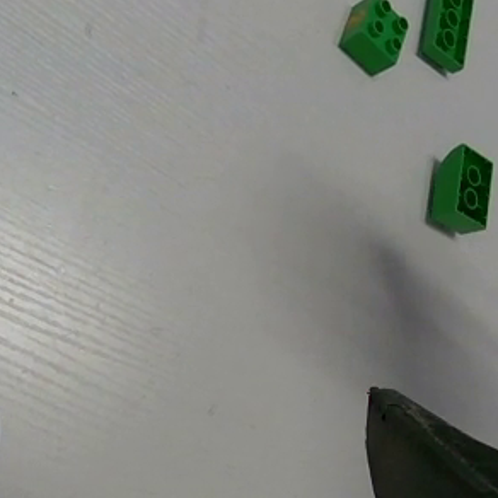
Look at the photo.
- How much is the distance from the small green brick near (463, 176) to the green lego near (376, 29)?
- 4.2 inches.
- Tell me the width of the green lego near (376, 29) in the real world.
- 1.5 inches.
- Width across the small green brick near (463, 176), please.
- 1.6 inches.
